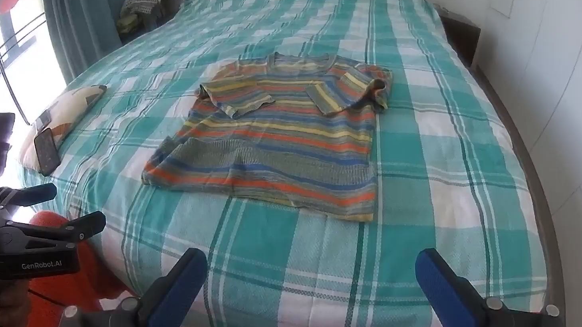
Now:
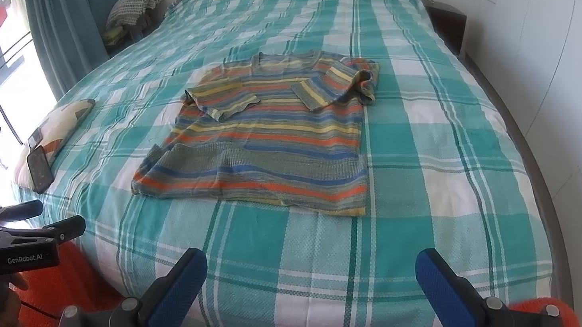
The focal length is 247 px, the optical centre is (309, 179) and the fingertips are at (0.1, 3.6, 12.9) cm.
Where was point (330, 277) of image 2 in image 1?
[335, 279]
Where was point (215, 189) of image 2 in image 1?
[227, 185]
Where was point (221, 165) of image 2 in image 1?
[234, 163]
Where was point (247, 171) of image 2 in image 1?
[259, 170]
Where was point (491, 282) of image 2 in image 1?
[487, 294]
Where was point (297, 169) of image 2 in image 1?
[308, 172]
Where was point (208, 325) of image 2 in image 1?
[210, 318]
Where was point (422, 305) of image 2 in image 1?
[420, 311]
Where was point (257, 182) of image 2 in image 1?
[269, 181]
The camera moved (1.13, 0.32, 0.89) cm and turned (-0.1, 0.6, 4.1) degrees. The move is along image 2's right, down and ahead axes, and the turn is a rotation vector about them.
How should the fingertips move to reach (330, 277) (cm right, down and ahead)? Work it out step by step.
Match in image 1: (335, 279)
Lens distortion: small
Without the rotation = (335, 279) rotated by (0.1, -0.6, -4.1) degrees = (339, 276)
Disparity in x = 339 - 330 = 9 px, too small to triangulate
Depth: about 25.2 cm
Right of the camera: about 2.2 cm
Down from the camera: about 10.7 cm
From the fingertips = (right, down, depth) - fingertips = (2.2, 10.7, 25.2) - (0.1, 3.6, 12.9) = (2.1, 7.1, 12.3) cm
Would closing now pinch that exact spot? no
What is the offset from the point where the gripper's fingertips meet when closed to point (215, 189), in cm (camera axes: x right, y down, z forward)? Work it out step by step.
Match in image 1: (227, 185)
Lens distortion: too large to triangulate
Depth: about 31.2 cm
Right of the camera: about -12.6 cm
Down from the camera: about 1.3 cm
From the fingertips = (right, down, depth) - fingertips = (-12.6, 1.3, 31.2) - (0.1, 3.6, 12.9) = (-12.7, -2.3, 18.3) cm
Would closing now pinch that exact spot? no
